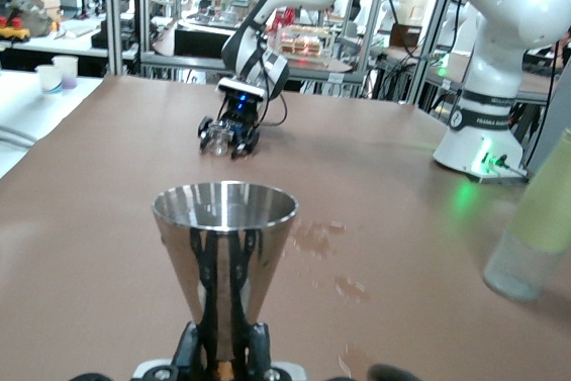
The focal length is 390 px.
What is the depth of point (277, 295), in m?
0.500
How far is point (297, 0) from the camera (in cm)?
83.2
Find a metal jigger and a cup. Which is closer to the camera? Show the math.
Metal jigger: pixel (223, 229), depth ~ 10.9 cm
Cup: pixel (49, 73), depth ~ 113.1 cm
Comparison: 10.9 < 113.1
Closer: metal jigger
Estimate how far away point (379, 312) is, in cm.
49.2
